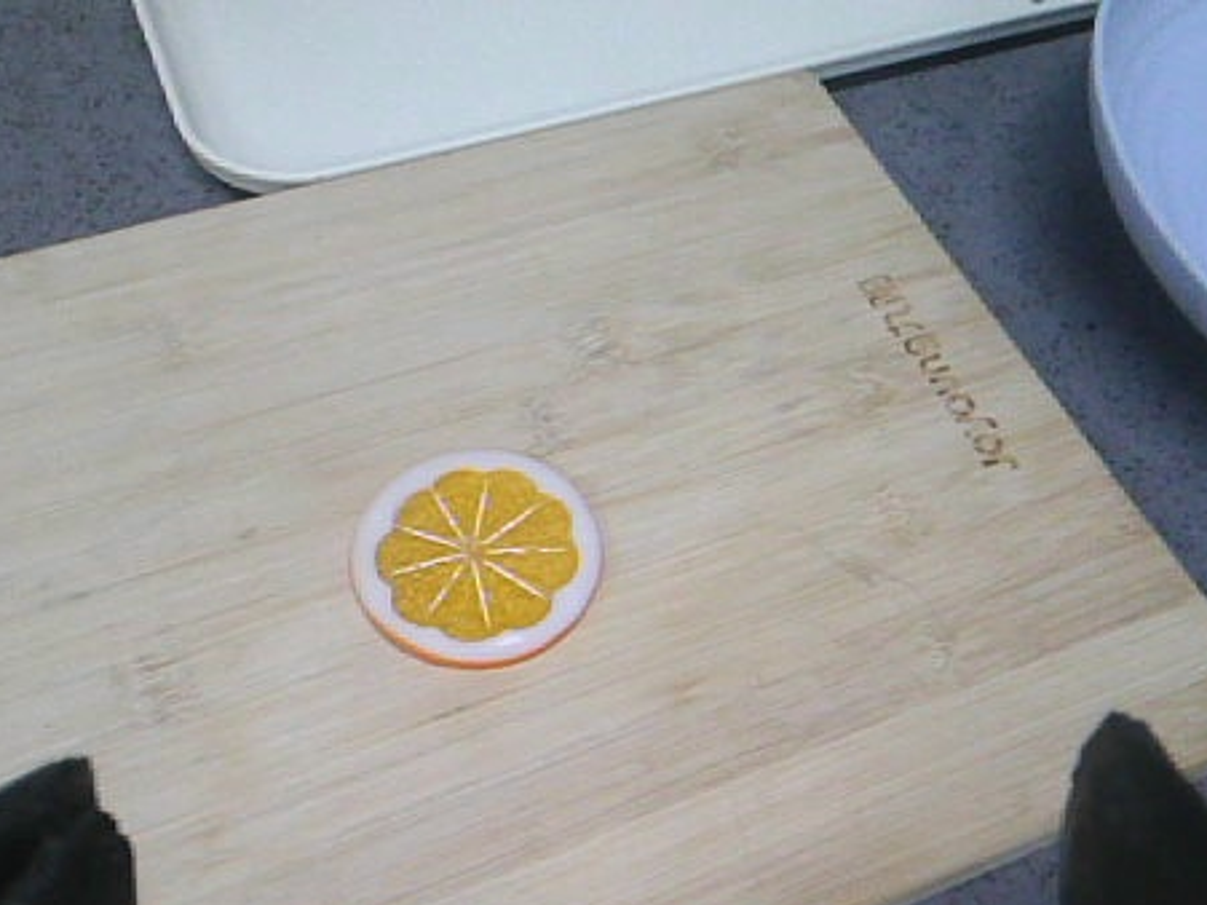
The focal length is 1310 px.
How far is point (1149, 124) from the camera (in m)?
0.405
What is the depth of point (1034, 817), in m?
0.281
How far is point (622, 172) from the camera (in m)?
0.379
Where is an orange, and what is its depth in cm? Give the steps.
Pixel: (480, 542)
Edge pixels: (354, 559), (600, 559)
Span in the image = 600 - 354 = 246 px
True span ≈ 5.6 cm
Depth = focal length · true span / span in the image = 1310 · 5.6 / 246 = 29.8 cm
